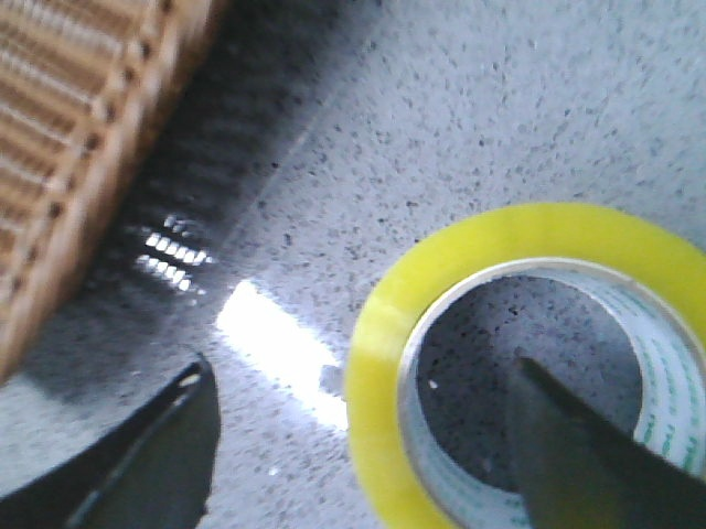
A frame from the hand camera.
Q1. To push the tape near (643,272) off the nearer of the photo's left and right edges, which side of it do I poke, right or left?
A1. left

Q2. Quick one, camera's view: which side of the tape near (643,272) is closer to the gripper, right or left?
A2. left

